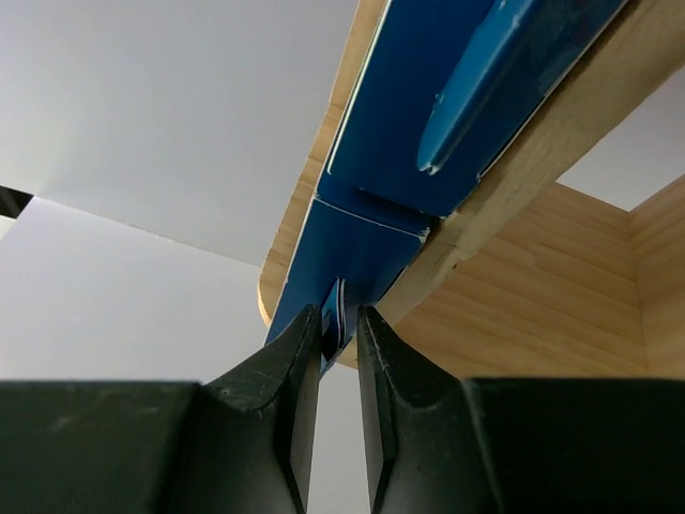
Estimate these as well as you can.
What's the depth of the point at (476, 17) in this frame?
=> 2.6 inches.
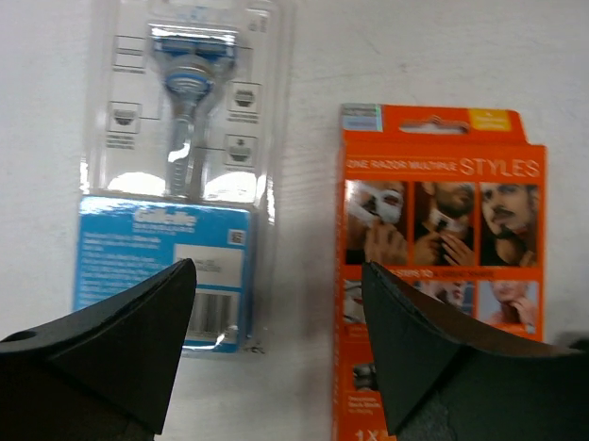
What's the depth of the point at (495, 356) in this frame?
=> 2.1 inches.
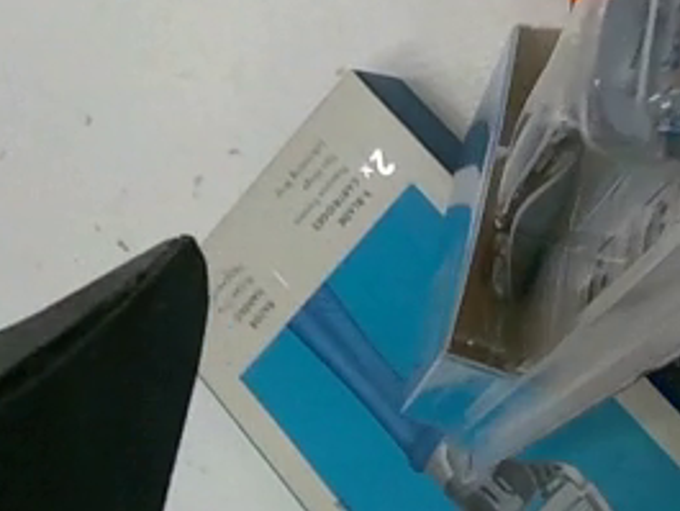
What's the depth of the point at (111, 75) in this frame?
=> 15.9 inches.
